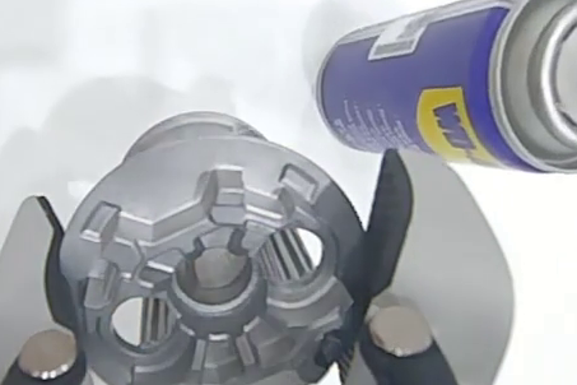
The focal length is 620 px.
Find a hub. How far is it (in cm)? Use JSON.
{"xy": [209, 314], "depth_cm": 10.6}
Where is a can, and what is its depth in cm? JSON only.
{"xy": [461, 91], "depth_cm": 13.9}
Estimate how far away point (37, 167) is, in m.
0.20
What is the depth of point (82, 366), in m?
0.09
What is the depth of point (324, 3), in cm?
21.4
